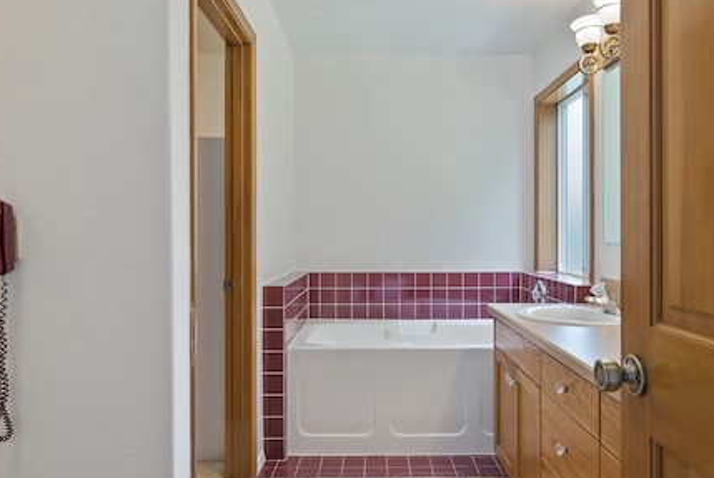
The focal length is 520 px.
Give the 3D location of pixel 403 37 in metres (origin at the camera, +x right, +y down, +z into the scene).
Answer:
(0.31, -1.31, 3.34)

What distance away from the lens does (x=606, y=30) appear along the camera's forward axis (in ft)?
6.92

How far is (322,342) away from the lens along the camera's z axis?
3.13 meters

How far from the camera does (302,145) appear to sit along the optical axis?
3759 millimetres

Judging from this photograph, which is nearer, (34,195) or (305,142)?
(34,195)

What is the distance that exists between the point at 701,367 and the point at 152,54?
1.49 metres

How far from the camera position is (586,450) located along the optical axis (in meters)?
1.50

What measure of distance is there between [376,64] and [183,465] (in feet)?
9.68

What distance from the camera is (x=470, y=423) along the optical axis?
2858 millimetres

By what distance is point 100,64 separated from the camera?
4.90 feet

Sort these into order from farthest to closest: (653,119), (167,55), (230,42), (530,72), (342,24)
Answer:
(530,72) > (342,24) > (230,42) > (167,55) > (653,119)

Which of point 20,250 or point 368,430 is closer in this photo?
point 20,250

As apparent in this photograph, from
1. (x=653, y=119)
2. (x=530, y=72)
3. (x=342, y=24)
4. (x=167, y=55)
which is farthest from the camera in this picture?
(x=530, y=72)

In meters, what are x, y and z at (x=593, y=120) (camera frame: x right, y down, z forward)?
(1.29, -0.64, 2.77)

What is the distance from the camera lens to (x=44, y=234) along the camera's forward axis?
1512mm

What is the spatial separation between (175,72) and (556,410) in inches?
64.5

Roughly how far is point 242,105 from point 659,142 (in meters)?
2.03

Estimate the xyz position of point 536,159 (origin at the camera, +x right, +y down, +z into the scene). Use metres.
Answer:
(1.28, -0.57, 3.64)

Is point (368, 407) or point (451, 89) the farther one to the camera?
point (451, 89)

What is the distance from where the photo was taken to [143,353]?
1504 millimetres

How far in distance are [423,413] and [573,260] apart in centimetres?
144

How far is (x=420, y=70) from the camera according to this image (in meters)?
3.71

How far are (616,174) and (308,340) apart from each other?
1931 millimetres
